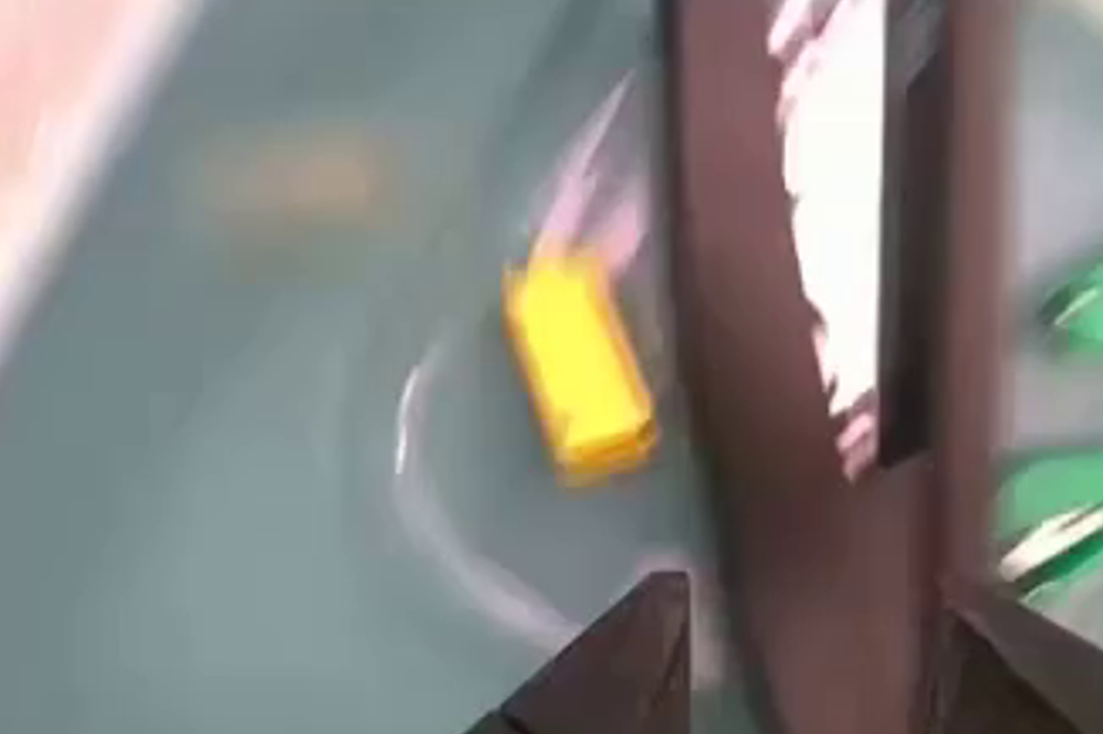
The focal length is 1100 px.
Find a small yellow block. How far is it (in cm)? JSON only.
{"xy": [580, 373], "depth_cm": 18.3}
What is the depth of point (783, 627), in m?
0.183
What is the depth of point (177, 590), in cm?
19.9
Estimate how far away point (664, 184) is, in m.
0.189
